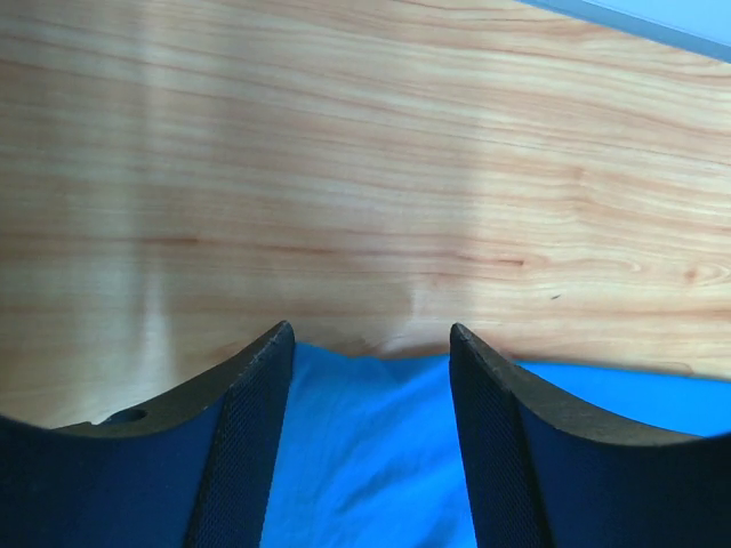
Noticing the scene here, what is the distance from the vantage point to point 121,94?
0.125 meters

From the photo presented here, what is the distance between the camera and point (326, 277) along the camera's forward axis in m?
0.155

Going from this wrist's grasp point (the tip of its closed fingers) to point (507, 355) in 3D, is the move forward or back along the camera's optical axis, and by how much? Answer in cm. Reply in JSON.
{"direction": "forward", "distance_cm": 3.9}

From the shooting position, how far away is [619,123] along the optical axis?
0.186m

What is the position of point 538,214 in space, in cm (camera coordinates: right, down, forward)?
(6.7, -2.6, 18.0)

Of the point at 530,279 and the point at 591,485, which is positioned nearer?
the point at 591,485

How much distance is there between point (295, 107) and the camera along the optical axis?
14.1 cm

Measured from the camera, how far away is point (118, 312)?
135mm

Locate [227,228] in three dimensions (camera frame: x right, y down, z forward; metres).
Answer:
(-0.046, -0.015, 0.141)

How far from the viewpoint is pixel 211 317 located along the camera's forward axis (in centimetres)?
14.4

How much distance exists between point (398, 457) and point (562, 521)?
0.392ft

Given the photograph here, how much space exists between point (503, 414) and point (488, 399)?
0.035ft

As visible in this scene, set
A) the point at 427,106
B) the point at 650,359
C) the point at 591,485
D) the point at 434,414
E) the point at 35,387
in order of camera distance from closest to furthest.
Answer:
the point at 591,485
the point at 35,387
the point at 427,106
the point at 434,414
the point at 650,359

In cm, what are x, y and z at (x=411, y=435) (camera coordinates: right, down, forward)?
(1.5, 6.3, 17.6)

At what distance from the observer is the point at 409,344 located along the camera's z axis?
0.171 metres

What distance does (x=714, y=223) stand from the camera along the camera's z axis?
0.711 ft

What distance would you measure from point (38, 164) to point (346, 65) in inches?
3.72

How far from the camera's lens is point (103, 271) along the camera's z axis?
0.430ft

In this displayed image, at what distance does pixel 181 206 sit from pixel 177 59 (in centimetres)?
4.2

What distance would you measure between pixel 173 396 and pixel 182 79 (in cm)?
9.3

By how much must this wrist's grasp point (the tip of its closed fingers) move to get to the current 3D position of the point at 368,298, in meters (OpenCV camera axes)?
(-0.001, -0.013, 0.013)

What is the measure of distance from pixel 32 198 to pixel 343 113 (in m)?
0.094

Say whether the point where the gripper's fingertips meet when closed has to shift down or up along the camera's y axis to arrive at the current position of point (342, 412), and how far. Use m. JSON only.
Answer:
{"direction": "down", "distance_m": 0.030}

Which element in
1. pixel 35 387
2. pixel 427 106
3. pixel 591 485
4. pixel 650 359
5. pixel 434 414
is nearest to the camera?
pixel 591 485

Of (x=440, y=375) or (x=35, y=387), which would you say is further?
(x=440, y=375)

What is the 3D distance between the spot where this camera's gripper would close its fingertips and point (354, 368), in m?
0.021
